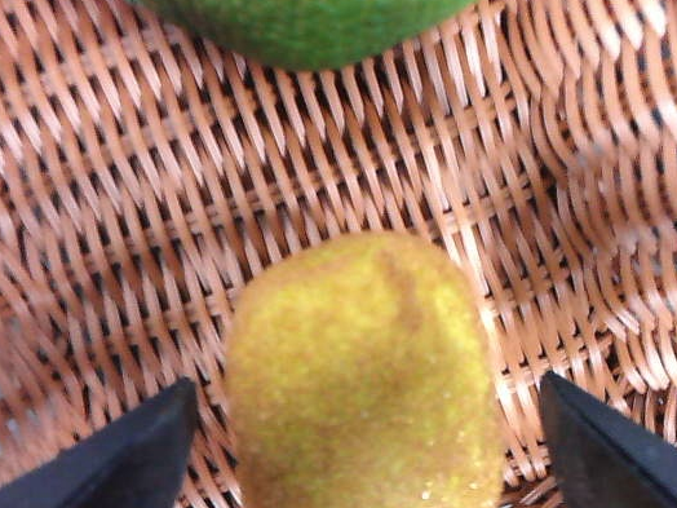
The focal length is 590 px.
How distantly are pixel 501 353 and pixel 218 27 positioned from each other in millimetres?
103

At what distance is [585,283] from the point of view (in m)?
0.148

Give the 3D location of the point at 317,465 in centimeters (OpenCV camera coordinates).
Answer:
(-0.4, 3.7, 10.3)

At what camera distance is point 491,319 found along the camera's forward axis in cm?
15.1

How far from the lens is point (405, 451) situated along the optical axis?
0.101m

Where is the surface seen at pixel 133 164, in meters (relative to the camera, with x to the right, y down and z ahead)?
(-0.050, -0.022, 0.148)

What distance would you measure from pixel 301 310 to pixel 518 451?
3.39 inches

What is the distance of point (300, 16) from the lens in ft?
0.343

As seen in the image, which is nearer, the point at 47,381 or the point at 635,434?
the point at 635,434

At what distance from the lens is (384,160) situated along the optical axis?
0.148 metres

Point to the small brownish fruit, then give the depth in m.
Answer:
[367,398], 0.100 m

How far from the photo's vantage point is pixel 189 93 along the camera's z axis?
14.6 cm

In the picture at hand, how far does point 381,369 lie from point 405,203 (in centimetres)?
6.1

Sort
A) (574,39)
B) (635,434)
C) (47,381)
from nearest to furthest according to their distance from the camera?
(635,434) < (574,39) < (47,381)

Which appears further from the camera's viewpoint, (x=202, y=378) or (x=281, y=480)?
(x=202, y=378)

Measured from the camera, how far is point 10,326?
0.489 feet

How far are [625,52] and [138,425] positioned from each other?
0.116 meters

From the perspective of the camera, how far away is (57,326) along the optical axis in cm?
15.1
